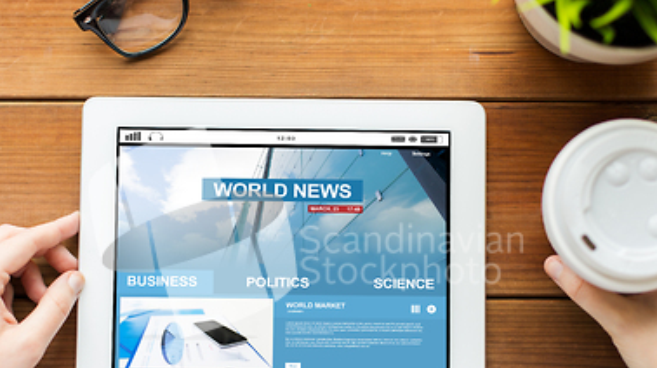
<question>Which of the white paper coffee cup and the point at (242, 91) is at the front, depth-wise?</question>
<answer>the white paper coffee cup</answer>
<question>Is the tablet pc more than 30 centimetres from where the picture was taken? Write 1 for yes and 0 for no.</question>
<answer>1</answer>
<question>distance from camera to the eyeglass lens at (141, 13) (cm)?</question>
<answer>36.7 centimetres</answer>
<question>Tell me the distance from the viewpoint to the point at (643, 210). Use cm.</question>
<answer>30.9 centimetres</answer>
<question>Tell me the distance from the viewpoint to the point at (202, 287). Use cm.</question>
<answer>35.7 centimetres</answer>
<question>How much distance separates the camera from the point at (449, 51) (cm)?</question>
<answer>37.0 centimetres</answer>
